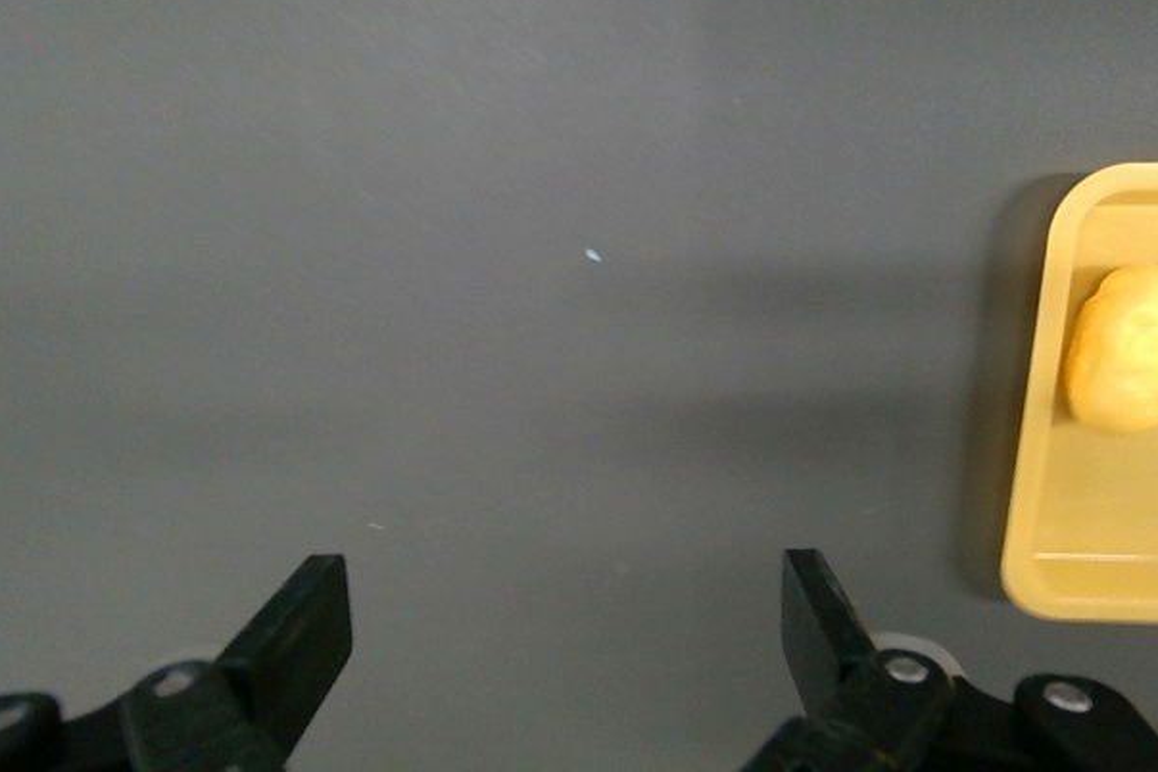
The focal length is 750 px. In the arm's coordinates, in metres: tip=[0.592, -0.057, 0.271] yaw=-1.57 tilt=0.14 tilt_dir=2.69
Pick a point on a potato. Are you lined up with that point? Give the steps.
Potato: pixel (1143, 331)
Going straight down, the gripper lands at: (626, 323)
Offset right in the image ~ 0.261 m
Offset up in the image ~ 0.005 m
Image right, in the arm's axes = (cos(yaw), sin(yaw)) = (cos(-1.57), sin(-1.57)) = (0.001, -1.000)
Image up, in the arm's axes = (-sin(yaw), cos(yaw)) = (1.000, 0.001)
Move = offset right * image right + offset up * image up = 0.261 * (0.001, -1.000) + 0.005 * (1.000, 0.001) = (0.005, -0.261) m
Goal = tip + move = (0.592, -0.057) + (0.005, -0.261) = (0.597, -0.318) m
Distance to move = sqrt(0.005**2 + (-0.261)**2) = 0.261 m
Lined up (within 0.02 m)? 0.261 >= 0.02, so no
